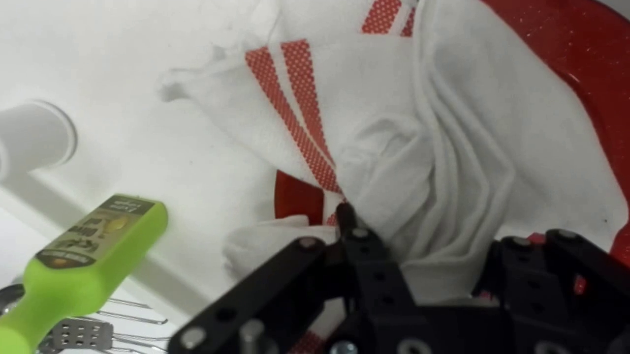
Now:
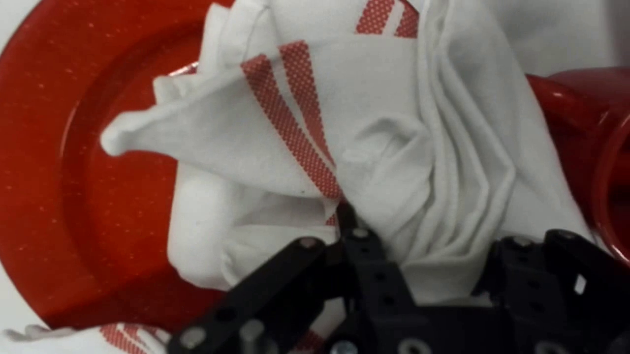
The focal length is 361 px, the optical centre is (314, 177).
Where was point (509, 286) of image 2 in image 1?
on the gripper
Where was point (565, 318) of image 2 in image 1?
on the gripper
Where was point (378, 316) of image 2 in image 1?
on the gripper
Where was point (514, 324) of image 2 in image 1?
on the gripper
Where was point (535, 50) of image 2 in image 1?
out of view
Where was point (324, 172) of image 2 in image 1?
moved
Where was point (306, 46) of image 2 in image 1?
moved
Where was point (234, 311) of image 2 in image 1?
on the gripper
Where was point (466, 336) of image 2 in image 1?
on the gripper
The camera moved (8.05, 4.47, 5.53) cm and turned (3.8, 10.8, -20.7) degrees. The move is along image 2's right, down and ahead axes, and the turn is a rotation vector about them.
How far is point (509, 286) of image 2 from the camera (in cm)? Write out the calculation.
Match in image 1: it moves with the camera, so can't triangulate
Estimated depth ≈ 9.2 cm
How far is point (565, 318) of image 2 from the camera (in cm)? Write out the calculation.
Match in image 1: it moves with the camera, so can't triangulate
Estimated depth ≈ 8.0 cm
